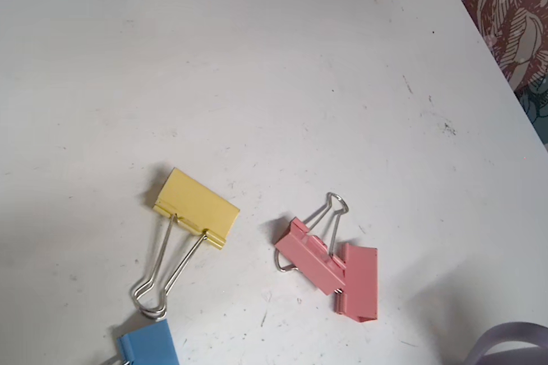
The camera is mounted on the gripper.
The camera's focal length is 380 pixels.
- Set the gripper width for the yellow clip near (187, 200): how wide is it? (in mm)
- Approx. 27 mm
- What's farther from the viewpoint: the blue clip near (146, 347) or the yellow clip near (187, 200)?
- The yellow clip
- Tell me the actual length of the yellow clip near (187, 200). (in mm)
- Approx. 50 mm
